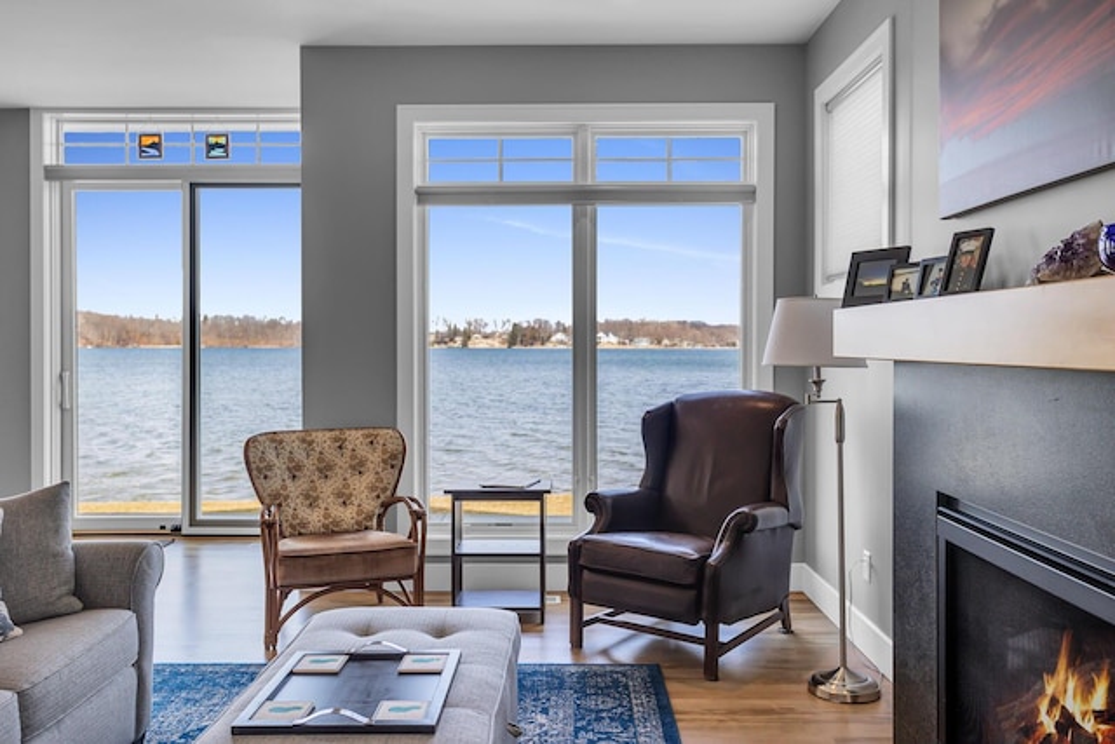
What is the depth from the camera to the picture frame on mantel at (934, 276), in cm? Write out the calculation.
Opposite edges: (934, 256), (930, 297)
Actual size across the view ≈ 11.4 cm
Size in pixels = √((934 − 930)² + (297 − 256)²) = 41 px
Focal length ≈ 870 px
Depth = focal length × actual size / size in pixels = 870 × 11.4 / 41 = 241.9 cm
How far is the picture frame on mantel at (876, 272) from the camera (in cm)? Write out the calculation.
Opposite edges: (841, 306), (910, 247)
Actual size across the view ≈ 31.7 cm
Size in pixels = √((910 − 841)² + (306 − 247)²) = 91 px
Depth = focal length × actual size / size in pixels = 870 × 31.7 / 91 = 303.1 cm
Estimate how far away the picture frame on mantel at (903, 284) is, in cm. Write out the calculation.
Opposite edges: (902, 263), (902, 300)
Actual size across the view ≈ 11.5 cm
Size in pixels = 300 − 263 = 37 px
Depth = focal length × actual size / size in pixels = 870 × 11.5 / 37 = 270.4 cm
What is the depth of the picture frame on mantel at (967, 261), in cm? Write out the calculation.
Opposite edges: (975, 228), (958, 293)
Actual size across the view ≈ 17.6 cm
Size in pixels = √((975 − 958)² + (293 − 228)²) = 67 px
Depth = focal length × actual size / size in pixels = 870 × 17.6 / 67 = 228.5 cm
